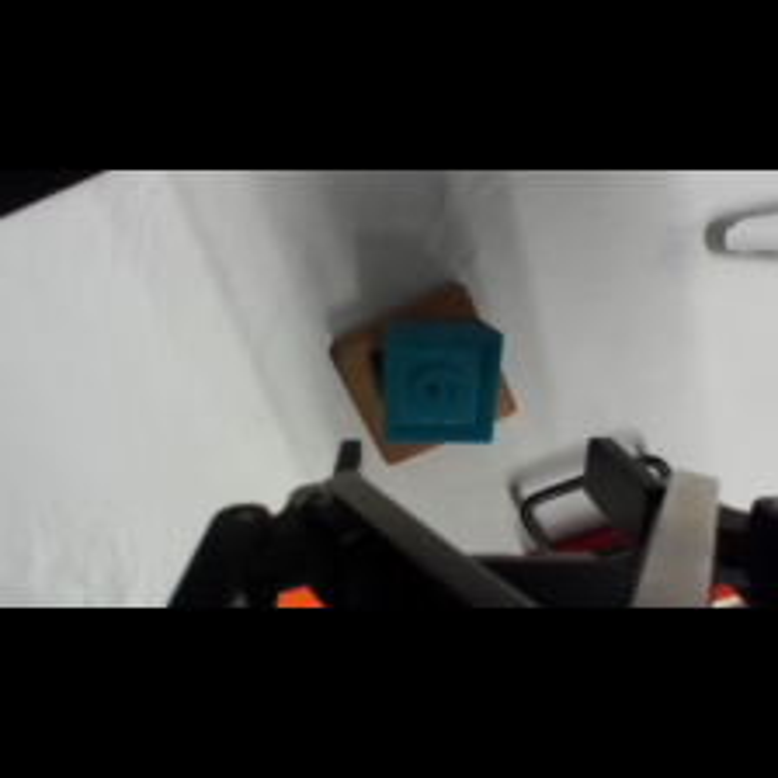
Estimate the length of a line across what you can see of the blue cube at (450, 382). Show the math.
Actual size ≈ 5.4 cm
Endpoints: (383, 382), (498, 382)
Size in the image = 498 - 383 = 115 px
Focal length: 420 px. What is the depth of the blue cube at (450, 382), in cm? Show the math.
Depth = focal length * actual size / size in the image = 420 * 5.4 / 115 = 19.7 cm
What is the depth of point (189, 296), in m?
0.28
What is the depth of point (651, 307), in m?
0.27
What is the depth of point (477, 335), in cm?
19.5
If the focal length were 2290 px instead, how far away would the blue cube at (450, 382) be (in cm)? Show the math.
Depth = focal length * actual size / size in the image = 2290 * 5.4 / 115 = 107.5 cm
